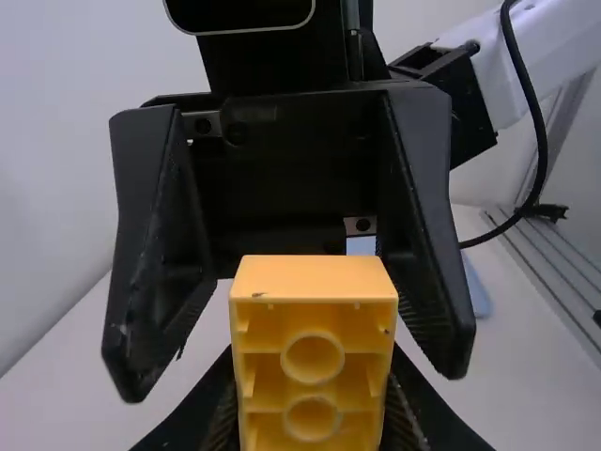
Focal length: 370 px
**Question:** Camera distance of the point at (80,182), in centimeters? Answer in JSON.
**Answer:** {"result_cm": 46}

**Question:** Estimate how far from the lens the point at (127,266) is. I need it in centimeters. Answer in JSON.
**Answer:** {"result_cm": 8}

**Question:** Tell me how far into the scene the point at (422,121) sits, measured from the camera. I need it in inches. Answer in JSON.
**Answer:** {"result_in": 4}

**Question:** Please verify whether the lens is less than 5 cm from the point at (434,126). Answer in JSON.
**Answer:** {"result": false}

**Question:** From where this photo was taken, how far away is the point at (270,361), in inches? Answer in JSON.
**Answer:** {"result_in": 3}

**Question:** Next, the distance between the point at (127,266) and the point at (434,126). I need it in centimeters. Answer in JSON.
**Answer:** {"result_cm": 9}

